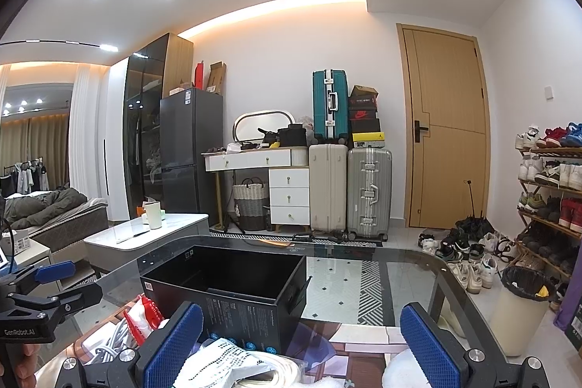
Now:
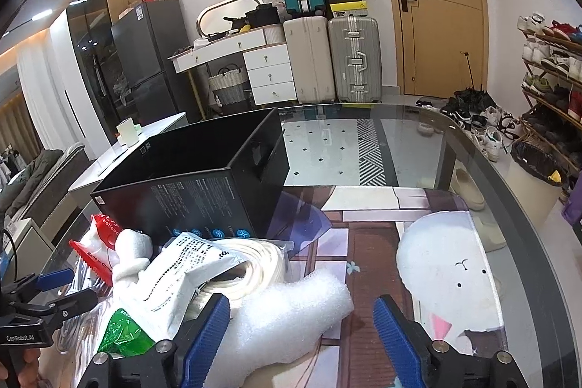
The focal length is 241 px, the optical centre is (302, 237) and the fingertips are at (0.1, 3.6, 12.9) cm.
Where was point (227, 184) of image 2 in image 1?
[271, 315]
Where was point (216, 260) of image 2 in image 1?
[254, 365]
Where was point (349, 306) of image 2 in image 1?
out of view
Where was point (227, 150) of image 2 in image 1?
[266, 284]
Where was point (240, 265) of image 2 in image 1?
[269, 372]
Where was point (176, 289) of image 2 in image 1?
[220, 378]
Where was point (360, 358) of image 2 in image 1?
out of view
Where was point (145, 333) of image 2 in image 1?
out of view
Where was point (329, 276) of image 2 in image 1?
[333, 381]
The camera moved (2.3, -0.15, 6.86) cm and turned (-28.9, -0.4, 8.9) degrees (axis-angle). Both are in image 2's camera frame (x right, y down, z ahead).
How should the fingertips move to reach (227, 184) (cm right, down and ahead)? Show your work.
Match in image 1: (271, 315)
Lens distortion: small
Without the rotation = (271, 315) rotated by (28.9, 0.4, -8.9) degrees = (276, 194)
Shift in x = 276 - 227 = 49 px
Pixels from centre = 276 - 302 = -26 px
Depth = (focal length * move right - pixels from centre * move ahead) / shift = (241 * 2.3 - (-26) * 6.86) / 49 = (554.3 - (-178.36)) / 49 = 732.66 / 49 = 15.0 cm
Right of the camera ≈ -4.8 cm
Down from the camera ≈ -3.5 cm
From the fingertips = (right, down, depth) - fingertips = (-4.8, -3.5, 15.0) - (0.1, 3.6, 12.9) = (-4.9, -7.1, 2.1) cm
If I closed now, would that point be between the fingertips? no
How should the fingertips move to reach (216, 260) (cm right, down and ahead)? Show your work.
Match in image 1: (254, 365)
Lens distortion: noticeable, but triangulation still works here
Without the rotation = (254, 365) rotated by (28.9, 0.4, -8.9) degrees = (271, 238)
Shift in x = 271 - 216 = 55 px
Pixels from centre = 271 - 302 = -31 px
Depth = (focal length * move right - pixels from centre * move ahead) / shift = (241 * 2.3 - (-31) * 6.86) / 55 = (554.3 - (-212.66)) / 55 = 766.96 / 55 = 13.9 cm
Right of the camera ≈ -5.2 cm
Down from the camera ≈ 1.4 cm
From the fingertips = (right, down, depth) - fingertips = (-5.2, 1.4, 13.9) - (0.1, 3.6, 12.9) = (-5.3, -2.2, 1.0) cm
If I closed now, would that point be between the fingertips? no
